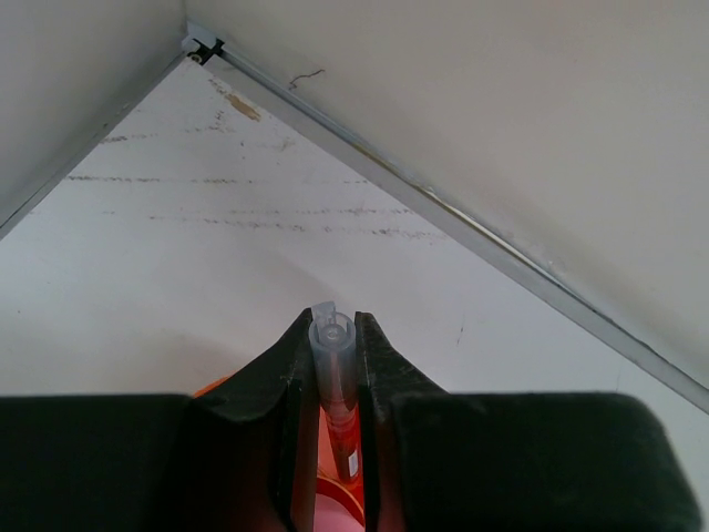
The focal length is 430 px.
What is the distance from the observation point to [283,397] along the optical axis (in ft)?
0.254

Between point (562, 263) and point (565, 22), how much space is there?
0.697 feet

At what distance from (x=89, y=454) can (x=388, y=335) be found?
29.1 centimetres

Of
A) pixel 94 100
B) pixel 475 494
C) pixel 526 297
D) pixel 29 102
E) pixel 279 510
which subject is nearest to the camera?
pixel 475 494

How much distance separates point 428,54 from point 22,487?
28.7cm

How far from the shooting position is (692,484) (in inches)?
13.96

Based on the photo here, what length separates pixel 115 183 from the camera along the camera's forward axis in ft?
0.962

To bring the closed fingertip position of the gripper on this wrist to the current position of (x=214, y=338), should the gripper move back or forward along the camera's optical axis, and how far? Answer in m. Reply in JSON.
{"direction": "forward", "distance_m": 0.135}

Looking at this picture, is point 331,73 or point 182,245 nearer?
point 182,245

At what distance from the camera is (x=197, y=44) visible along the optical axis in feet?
1.188

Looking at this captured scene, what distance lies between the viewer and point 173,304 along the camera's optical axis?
28.3 cm

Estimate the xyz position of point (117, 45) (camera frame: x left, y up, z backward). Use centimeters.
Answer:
(17.3, 16.3, -30.9)

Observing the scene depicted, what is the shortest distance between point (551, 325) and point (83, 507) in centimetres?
37.5

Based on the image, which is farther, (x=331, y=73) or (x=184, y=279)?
(x=331, y=73)

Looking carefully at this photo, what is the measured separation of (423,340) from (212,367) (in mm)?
150

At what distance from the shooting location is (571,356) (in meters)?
0.355

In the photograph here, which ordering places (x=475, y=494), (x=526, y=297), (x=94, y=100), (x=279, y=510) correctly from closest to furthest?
(x=475, y=494) → (x=279, y=510) → (x=94, y=100) → (x=526, y=297)

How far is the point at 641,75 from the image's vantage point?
0.210 meters

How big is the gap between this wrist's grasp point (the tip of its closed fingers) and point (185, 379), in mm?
169

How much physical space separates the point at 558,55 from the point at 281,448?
23.8 cm

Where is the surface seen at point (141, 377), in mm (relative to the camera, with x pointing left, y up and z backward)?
(134, -65, -267)

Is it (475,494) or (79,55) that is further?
(79,55)

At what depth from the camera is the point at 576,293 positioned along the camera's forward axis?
1.271 ft

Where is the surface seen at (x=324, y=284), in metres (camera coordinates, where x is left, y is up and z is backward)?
(0.024, -0.009, -0.314)

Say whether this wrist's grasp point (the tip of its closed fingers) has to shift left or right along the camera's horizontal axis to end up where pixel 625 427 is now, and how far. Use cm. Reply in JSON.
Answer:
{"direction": "right", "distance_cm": 2.6}

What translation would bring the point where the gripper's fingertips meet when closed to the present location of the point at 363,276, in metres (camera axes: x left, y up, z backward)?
(-0.010, 0.013, -0.175)

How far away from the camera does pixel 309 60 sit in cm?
32.8
